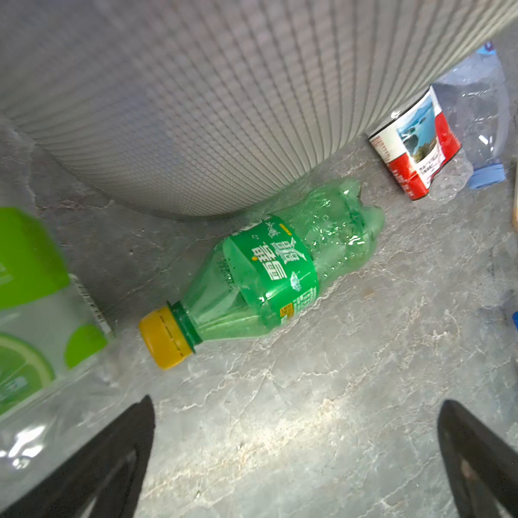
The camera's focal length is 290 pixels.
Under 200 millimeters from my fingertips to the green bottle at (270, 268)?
yes
